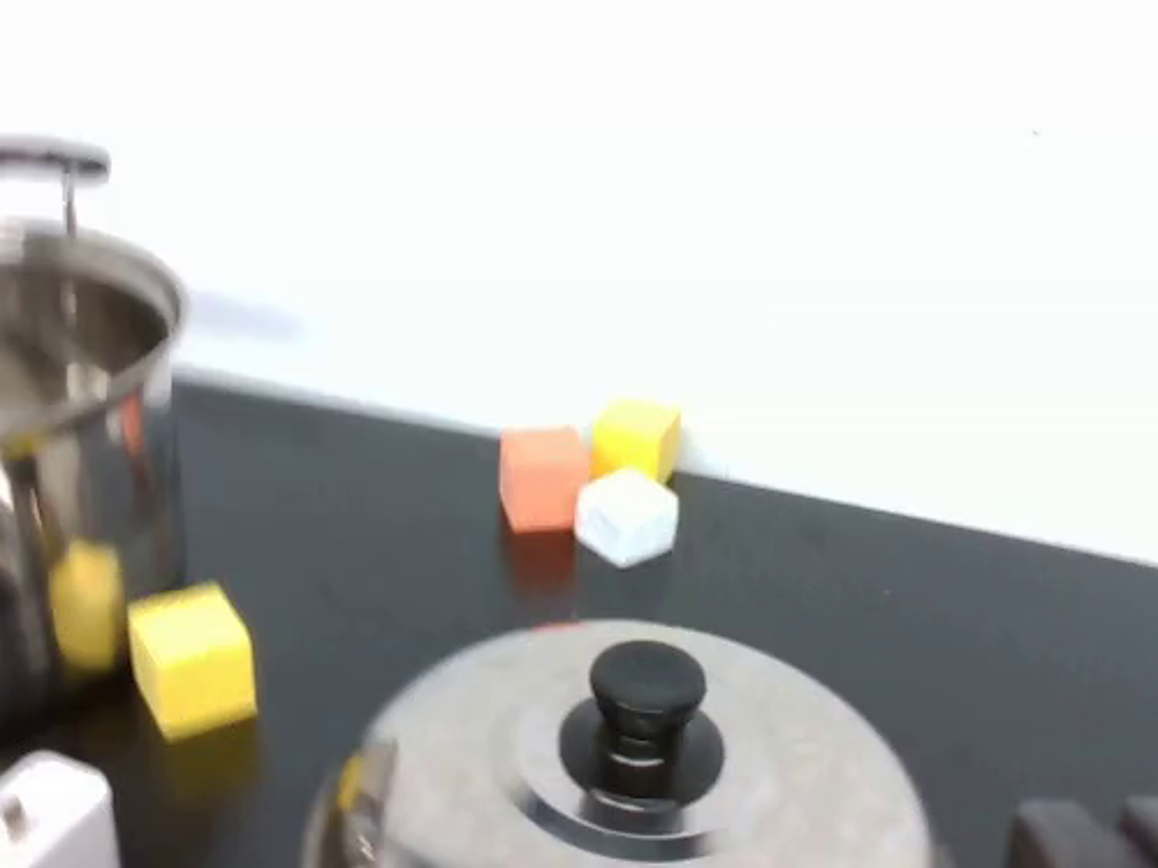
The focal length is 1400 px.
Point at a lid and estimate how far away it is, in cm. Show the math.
Location: (614, 834)
Edge pixels: (306, 836), (929, 836)
Span in the image = 929 − 306 = 623 px
Real span ≈ 20.7 cm
Distance from the camera = focal length × real span / span in the image = 1400 × 20.7 / 623 = 46.5 cm
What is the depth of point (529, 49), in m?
0.66
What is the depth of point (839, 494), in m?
0.72
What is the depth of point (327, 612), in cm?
58.3
